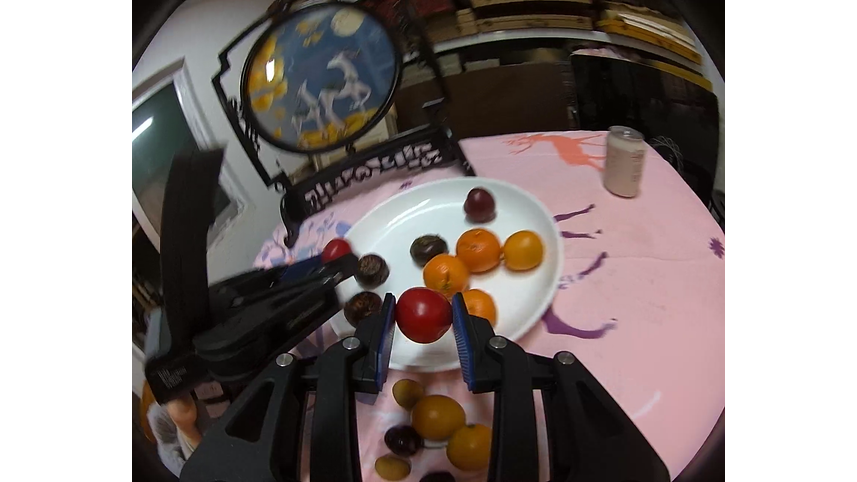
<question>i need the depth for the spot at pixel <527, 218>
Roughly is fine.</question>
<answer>24 centimeters</answer>
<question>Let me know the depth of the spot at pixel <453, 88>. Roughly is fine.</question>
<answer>87 centimeters</answer>
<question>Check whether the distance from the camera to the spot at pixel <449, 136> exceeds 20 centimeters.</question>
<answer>yes</answer>
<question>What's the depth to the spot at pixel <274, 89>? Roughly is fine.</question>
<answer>27 centimeters</answer>
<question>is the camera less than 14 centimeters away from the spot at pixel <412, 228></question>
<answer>no</answer>
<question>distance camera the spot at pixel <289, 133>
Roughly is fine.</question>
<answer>33 centimeters</answer>
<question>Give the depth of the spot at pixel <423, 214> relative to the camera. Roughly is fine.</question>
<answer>32 centimeters</answer>
